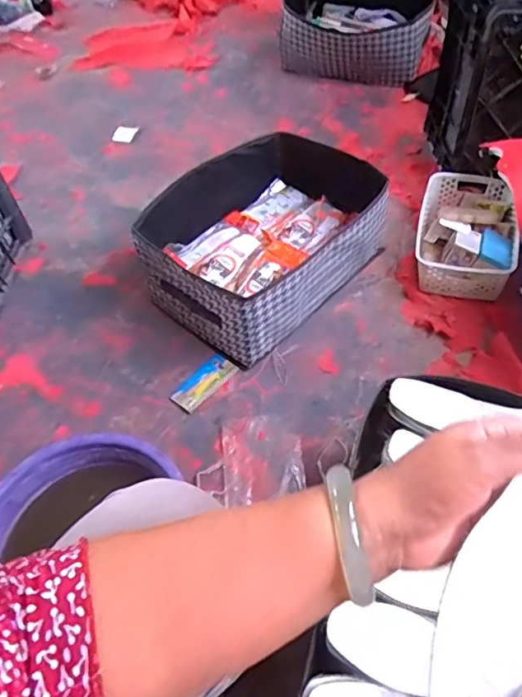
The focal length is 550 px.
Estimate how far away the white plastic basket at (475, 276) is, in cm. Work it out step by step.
Edges: (466, 173), (466, 298)
Real size ~ 26.0 cm
Size in pixels = 298 - 173 = 125 px
Depth = focal length * real size / size in pixels = 550 * 26.0 / 125 = 114.4 cm
